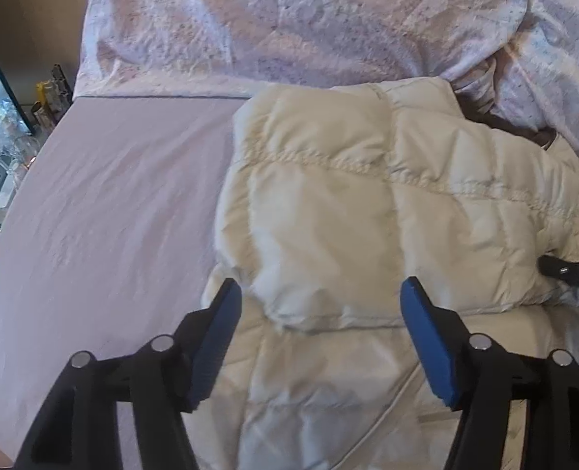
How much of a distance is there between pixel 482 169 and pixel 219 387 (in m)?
0.252

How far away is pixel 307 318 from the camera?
17.9 centimetres

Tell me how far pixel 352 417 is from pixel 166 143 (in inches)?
11.56

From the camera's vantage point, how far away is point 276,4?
0.248 metres

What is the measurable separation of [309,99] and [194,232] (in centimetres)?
14.5

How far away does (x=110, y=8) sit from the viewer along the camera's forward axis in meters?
0.250

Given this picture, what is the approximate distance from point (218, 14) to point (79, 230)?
0.265 meters

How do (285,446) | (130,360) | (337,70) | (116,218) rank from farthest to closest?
(337,70) > (116,218) > (285,446) > (130,360)

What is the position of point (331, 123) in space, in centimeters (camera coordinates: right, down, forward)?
(3.0, -8.3, 21.3)

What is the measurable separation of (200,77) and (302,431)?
367 millimetres

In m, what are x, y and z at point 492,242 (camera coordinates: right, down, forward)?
(0.148, 0.008, 0.185)

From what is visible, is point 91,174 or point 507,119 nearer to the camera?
point 91,174

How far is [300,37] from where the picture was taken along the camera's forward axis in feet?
0.910

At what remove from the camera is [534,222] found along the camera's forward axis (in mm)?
191

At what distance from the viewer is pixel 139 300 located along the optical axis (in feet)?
0.724

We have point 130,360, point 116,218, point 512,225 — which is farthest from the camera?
point 116,218

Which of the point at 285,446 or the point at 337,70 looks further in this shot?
the point at 337,70

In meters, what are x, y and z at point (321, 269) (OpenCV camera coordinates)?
(0.018, 0.020, 0.173)

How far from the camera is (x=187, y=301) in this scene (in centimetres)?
22.4

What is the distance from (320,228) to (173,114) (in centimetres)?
23.7

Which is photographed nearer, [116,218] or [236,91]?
[116,218]

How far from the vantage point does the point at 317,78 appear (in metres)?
0.308

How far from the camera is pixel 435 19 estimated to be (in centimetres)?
23.6
